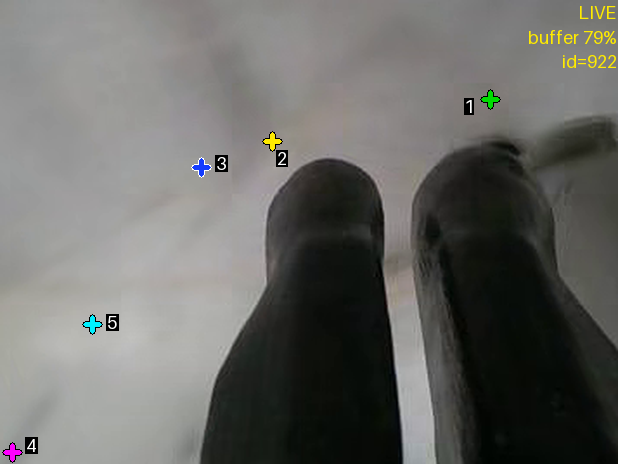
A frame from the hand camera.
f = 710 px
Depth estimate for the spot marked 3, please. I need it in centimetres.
62
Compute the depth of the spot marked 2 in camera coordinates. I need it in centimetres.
60
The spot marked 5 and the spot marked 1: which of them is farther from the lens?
spot marked 5
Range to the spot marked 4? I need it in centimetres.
77
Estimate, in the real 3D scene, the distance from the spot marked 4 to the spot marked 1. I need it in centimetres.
60
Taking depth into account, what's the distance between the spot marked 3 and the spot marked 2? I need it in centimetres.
7
